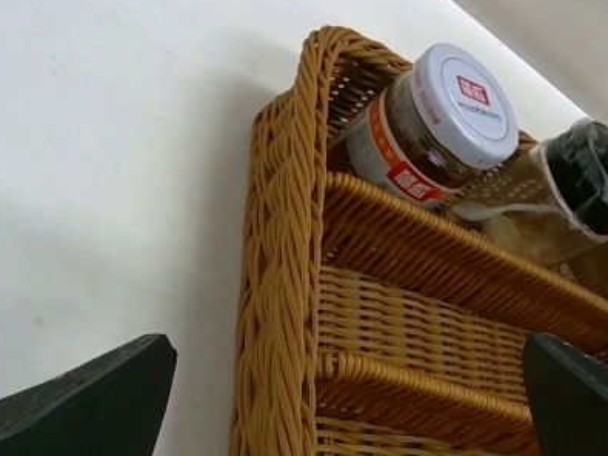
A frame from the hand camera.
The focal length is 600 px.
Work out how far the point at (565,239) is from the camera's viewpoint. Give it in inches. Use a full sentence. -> In this image, the depth of the point at (565,239) is roughly 12.3 inches.
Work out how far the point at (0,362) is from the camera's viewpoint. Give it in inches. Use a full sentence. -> In this image, the depth of the point at (0,362) is roughly 8.5 inches.
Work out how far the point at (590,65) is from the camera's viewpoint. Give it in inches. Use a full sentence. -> In this image, the depth of the point at (590,65) is roughly 23.9 inches.
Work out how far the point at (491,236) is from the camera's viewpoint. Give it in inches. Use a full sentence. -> In this image, the depth of the point at (491,236) is roughly 13.5 inches.
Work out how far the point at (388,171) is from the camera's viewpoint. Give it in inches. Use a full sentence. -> In this image, the depth of the point at (388,171) is roughly 11.0 inches.
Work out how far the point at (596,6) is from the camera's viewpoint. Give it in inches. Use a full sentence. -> In this image, the depth of the point at (596,6) is roughly 22.1 inches.
